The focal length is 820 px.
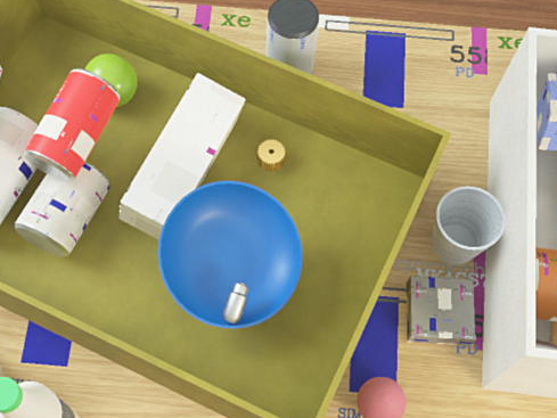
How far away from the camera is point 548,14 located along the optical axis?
88.19 inches

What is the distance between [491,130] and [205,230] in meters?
0.417

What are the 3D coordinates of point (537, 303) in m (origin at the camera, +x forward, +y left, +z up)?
(0.957, -0.300, -0.110)

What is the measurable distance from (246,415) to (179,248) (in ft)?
0.694

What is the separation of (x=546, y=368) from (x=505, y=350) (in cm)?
5.4

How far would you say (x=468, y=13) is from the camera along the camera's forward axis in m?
2.233

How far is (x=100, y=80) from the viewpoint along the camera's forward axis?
0.967 m

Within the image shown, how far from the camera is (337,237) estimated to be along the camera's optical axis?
1055 mm

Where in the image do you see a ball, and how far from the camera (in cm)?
(381, 401), 92.0 cm

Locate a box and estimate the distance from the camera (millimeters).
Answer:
(181,154), 1015 millimeters

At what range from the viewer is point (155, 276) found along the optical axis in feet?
3.364

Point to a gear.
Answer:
(271,155)

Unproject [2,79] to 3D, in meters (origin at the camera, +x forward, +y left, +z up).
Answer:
(1.132, 0.379, 0.178)

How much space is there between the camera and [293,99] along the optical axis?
3.505 ft

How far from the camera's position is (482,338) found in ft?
3.316

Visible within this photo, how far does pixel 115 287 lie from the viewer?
1.018 metres
